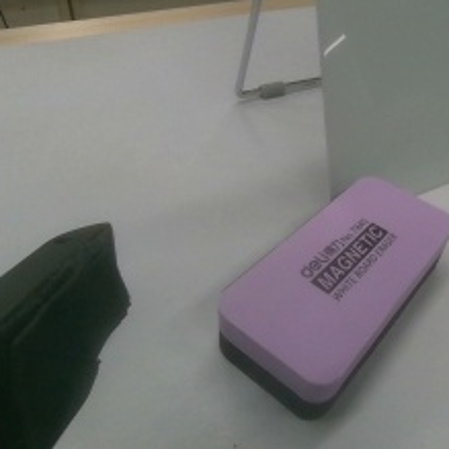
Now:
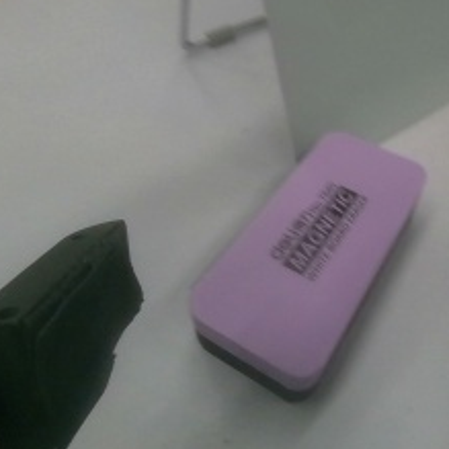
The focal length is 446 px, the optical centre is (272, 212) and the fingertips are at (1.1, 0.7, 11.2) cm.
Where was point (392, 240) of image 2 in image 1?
[417, 278]
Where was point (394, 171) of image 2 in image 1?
[424, 216]
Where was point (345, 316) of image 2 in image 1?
[366, 337]
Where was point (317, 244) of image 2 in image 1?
[345, 269]
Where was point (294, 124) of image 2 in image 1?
[333, 164]
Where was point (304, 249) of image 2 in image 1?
[332, 272]
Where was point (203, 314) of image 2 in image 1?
[231, 314]
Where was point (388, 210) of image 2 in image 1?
[415, 249]
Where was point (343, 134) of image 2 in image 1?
[377, 179]
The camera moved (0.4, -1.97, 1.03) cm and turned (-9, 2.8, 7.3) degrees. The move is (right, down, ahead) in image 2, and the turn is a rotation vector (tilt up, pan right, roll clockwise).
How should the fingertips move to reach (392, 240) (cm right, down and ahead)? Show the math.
Match in image 1: (417, 278)
Lens distortion: small
Without the rotation = (417, 278) rotated by (9, -2.8, -7.3) degrees = (395, 190)
Parallax in y = 190 - 240 = -50 px
Pixels from centre = 190 - 212 = -22 px
Depth = (focal length * move down - pixels from centre * move ahead) / parallax = (446 * (-1.97) - (-22) * 1.03) / (-50) = (-878.62 - (-22.66)) / (-50) = -855.96 / (-50) = 17.1 cm
Right of the camera = (x - centre x) * depth / focal length = (392 - 272) * 17.1 / 446 = 4.6 cm
Down from the camera = (y - centre y) * depth / focal length = (240 - 212) * 17.1 / 446 = 1.1 cm
Offset = (right, down, depth) - fingertips = (4.6, 1.1, 17.1) - (1.1, 0.7, 11.2) = (3.5, 0.4, 5.9) cm
Between the fingers? no
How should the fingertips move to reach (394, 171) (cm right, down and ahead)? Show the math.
Match in image 1: (424, 216)
Lens distortion: small
Without the rotation = (424, 216) rotated by (9, -2.8, -7.3) degrees = (397, 128)
Parallax in y = 128 - 171 = -43 px
Pixels from centre = 128 - 212 = -84 px
Depth = (focal length * move down - pixels from centre * move ahead) / parallax = (446 * (-1.97) - (-84) * 1.03) / (-43) = (-878.62 - (-86.52)) / (-43) = -792.1 / (-43) = 18.4 cm
Right of the camera = (x - centre x) * depth / focal length = (394 - 272) * 18.4 / 446 = 5.0 cm
Down from the camera = (y - centre y) * depth / focal length = (171 - 212) * 18.4 / 446 = -1.7 cm
Offset = (right, down, depth) - fingertips = (5.0, -1.7, 18.4) - (1.1, 0.7, 11.2) = (3.9, -2.4, 7.2) cm
Between the fingers? no
